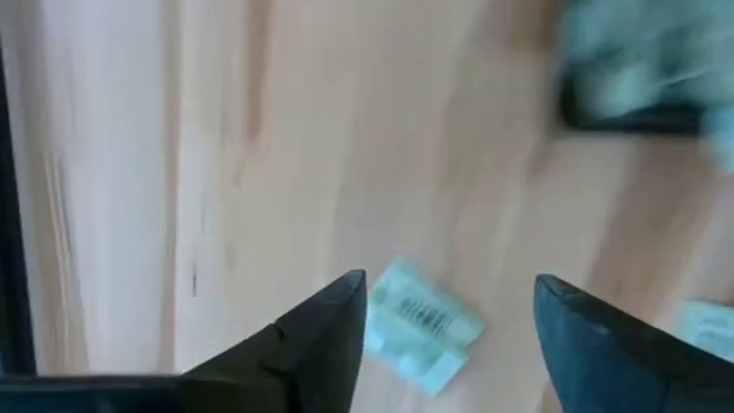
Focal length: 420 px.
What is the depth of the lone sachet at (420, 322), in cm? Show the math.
Actual size ≈ 5.3 cm
Edges: (390, 363), (446, 289)
Size in the image = sqrt((446 - 390)^2 + (363 - 289)^2) = 93 px
Depth = focal length * actual size / size in the image = 420 * 5.3 / 93 = 23.9 cm
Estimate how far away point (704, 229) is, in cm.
20.4
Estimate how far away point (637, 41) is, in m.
0.147
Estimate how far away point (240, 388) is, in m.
0.051
